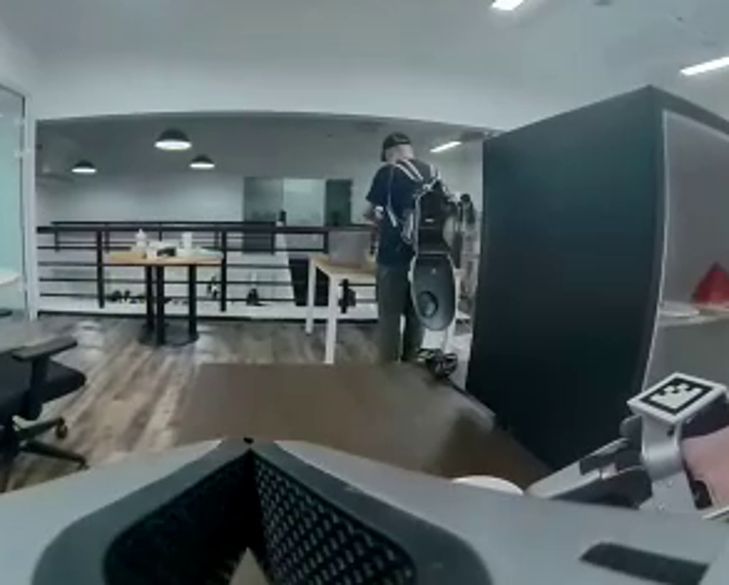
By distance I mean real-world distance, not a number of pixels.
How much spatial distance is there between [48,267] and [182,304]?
5.554 ft

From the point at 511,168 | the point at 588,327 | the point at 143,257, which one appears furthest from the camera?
the point at 143,257

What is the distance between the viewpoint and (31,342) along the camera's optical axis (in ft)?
7.502

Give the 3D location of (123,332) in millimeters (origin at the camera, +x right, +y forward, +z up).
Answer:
(-2122, 2886, -408)

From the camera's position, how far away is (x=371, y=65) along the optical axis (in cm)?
335.3

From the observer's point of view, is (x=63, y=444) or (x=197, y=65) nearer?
(x=63, y=444)

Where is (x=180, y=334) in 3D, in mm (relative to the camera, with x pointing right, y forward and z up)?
(-1625, 3088, -415)

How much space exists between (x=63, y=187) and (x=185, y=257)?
2.755 metres

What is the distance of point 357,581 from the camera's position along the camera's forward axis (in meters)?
0.073

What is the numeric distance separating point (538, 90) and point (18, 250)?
19.017ft

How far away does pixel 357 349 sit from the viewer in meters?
3.250

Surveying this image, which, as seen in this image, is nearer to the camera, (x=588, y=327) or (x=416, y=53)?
(x=588, y=327)

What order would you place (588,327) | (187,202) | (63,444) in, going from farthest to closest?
1. (187,202)
2. (63,444)
3. (588,327)

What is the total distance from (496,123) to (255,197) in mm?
2907

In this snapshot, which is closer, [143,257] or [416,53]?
[143,257]

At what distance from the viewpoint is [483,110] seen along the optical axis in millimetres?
3813

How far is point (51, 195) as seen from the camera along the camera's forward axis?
3493mm

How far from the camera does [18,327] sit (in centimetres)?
251.9

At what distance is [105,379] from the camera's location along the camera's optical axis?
2027 mm

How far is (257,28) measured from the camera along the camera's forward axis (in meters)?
2.926

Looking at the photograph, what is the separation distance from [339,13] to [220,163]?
2.268 m

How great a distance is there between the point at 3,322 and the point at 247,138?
139.84 inches

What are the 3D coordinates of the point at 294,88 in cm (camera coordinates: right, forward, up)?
(-57.2, 321.5, 193.5)
